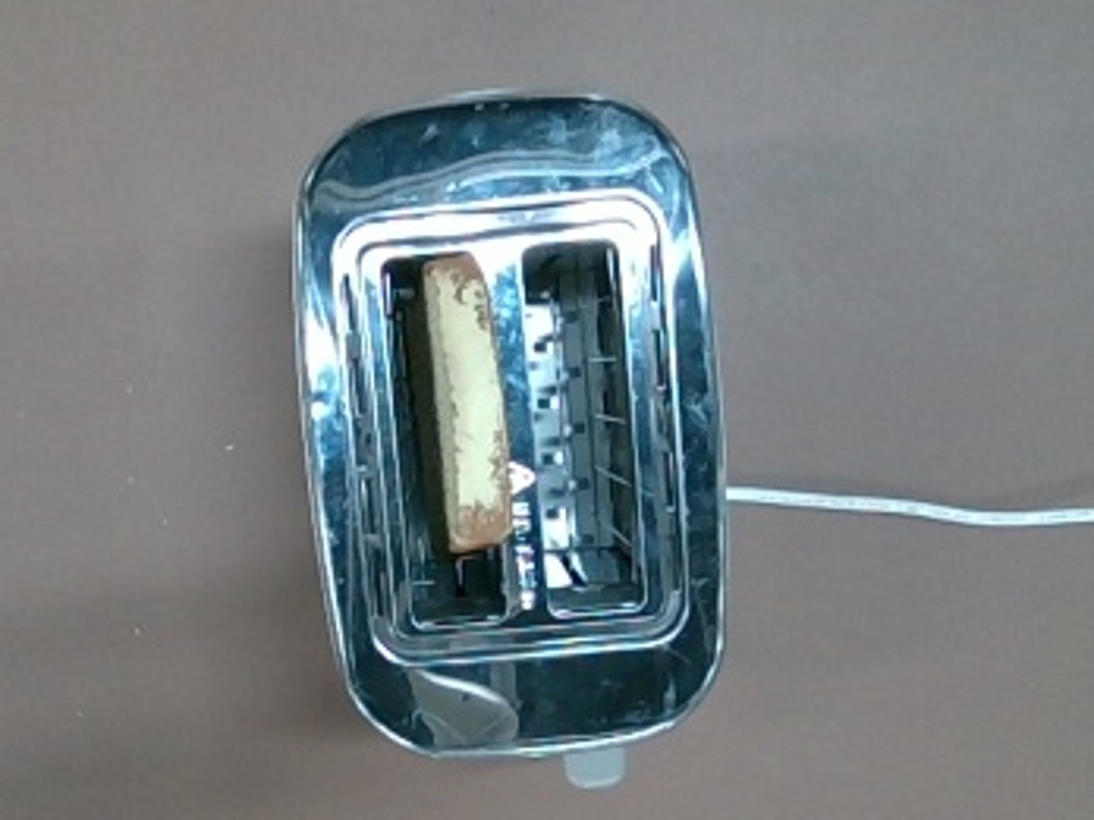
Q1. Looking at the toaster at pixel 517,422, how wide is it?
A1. 155mm

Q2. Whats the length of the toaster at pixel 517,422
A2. 244mm

